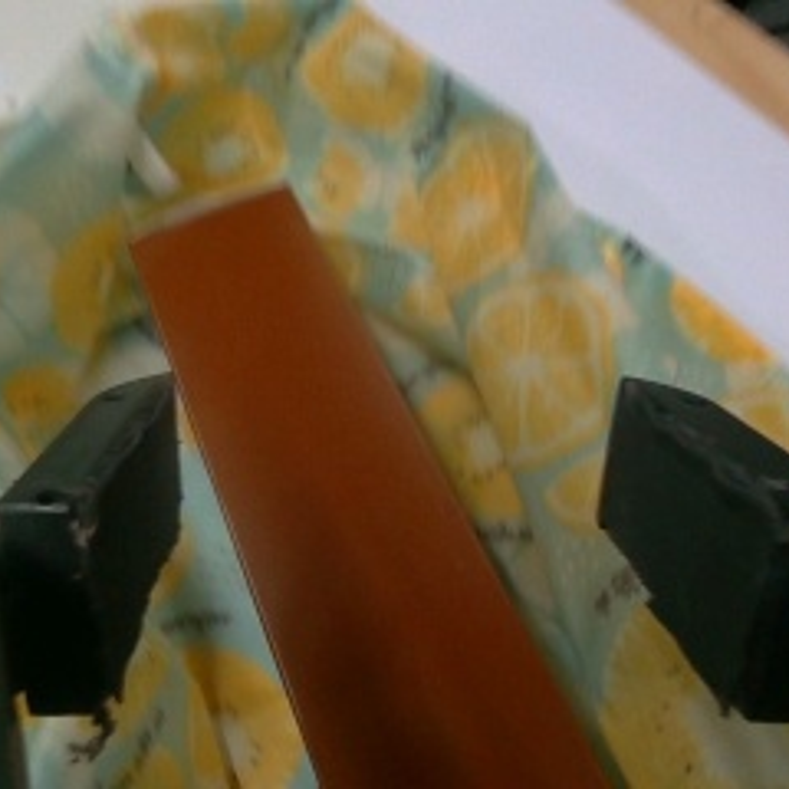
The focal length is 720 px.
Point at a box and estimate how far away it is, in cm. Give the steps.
Position in the image: (317, 429)
Edge pixels: (251, 581), (445, 476)
Size in the image = √((445 − 251)² + (581 − 476)²) = 221 px
Real size ≈ 4.8 cm
Depth = focal length × real size / size in the image = 720 × 4.8 / 221 = 15.6 cm
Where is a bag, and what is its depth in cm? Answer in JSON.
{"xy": [514, 346], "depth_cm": 18.0}
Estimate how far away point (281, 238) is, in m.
0.194
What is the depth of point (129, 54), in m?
0.192
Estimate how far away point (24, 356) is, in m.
0.193
